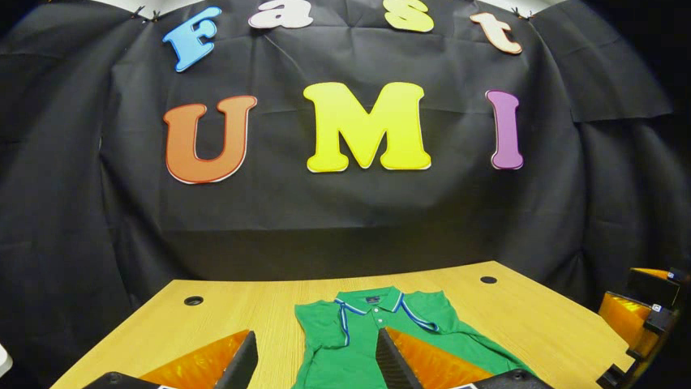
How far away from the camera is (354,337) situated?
0.397 metres

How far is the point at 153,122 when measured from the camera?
0.628 meters

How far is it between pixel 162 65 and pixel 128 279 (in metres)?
0.856

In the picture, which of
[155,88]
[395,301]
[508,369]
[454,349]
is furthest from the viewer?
[155,88]

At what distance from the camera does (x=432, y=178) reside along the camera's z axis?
2.235 ft

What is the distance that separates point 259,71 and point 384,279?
0.790m

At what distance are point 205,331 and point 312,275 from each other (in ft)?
1.147

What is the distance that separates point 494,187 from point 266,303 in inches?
28.78

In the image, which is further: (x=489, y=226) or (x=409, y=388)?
(x=489, y=226)

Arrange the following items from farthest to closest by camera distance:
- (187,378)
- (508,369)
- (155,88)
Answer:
(155,88), (508,369), (187,378)

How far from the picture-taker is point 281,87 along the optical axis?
0.691m

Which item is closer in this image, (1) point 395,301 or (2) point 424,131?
(1) point 395,301

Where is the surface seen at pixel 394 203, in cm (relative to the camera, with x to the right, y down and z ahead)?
(13.1, 2.6, 68.3)

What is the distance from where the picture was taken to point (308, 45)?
0.695 meters

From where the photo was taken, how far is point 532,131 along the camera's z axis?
2.219 feet

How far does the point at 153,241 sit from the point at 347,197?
610 millimetres

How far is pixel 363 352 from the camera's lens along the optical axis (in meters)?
0.352

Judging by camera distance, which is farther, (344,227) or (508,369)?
(344,227)

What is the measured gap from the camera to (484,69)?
25.95 inches

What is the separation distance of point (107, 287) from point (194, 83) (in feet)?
2.627

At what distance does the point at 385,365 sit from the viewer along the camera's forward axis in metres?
0.111

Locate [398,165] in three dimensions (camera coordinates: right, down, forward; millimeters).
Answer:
(143, -90, 687)

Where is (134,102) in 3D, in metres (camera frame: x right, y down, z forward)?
(-0.673, -0.385, 0.594)
